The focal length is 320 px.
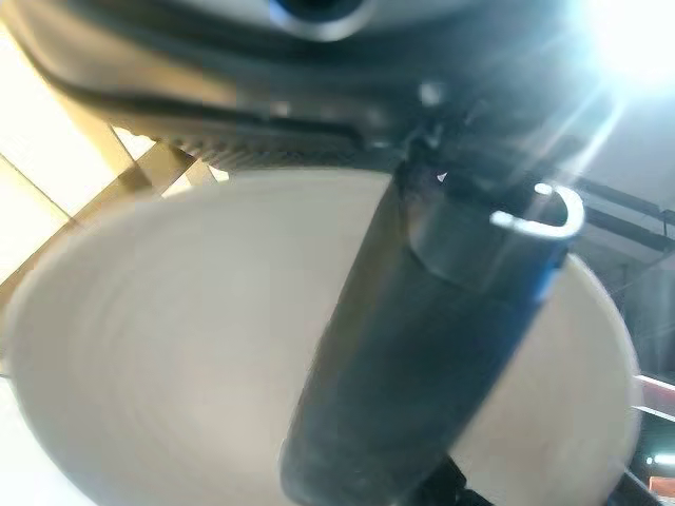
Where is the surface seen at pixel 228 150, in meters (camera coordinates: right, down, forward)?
(-0.024, -0.023, 0.063)

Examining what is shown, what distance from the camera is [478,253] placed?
0.157 ft

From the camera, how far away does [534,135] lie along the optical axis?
0.209 feet

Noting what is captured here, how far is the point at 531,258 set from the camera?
0.167ft

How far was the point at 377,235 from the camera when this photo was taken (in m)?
0.05

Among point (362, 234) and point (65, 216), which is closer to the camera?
point (362, 234)

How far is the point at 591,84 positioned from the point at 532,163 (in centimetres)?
8.5

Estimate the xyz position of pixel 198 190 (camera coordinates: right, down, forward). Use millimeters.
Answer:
(-30, -15, 64)

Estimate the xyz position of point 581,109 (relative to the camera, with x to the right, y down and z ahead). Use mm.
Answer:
(87, -60, 122)

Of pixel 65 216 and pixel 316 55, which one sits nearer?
pixel 316 55

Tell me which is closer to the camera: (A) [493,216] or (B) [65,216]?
(A) [493,216]

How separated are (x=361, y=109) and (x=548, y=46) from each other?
34 millimetres

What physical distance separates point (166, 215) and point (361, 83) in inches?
1.84

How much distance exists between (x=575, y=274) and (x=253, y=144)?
0.279 feet

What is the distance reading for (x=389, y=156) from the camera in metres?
0.06

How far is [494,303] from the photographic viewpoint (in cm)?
4.9

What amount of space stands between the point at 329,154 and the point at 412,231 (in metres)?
0.03

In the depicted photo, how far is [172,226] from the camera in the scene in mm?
70

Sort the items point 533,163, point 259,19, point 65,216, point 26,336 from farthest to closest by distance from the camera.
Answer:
point 65,216, point 26,336, point 533,163, point 259,19

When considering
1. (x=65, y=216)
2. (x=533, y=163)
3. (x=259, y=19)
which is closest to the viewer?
(x=259, y=19)

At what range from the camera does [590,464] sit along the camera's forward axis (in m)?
0.08

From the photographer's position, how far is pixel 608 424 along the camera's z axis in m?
0.08
